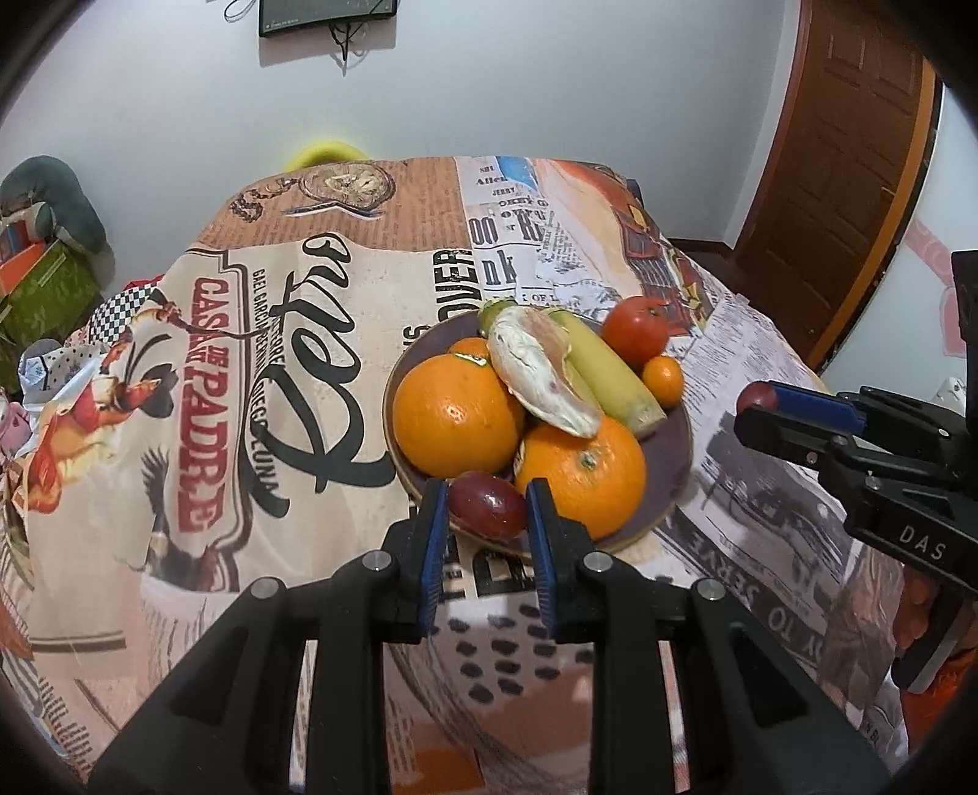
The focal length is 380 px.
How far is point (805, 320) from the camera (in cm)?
142.0
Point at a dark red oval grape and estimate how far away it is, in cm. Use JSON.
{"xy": [488, 503], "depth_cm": 11.2}
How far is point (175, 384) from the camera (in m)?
0.20
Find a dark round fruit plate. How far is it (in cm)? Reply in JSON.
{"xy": [667, 484], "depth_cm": 19.7}
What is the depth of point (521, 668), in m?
0.14
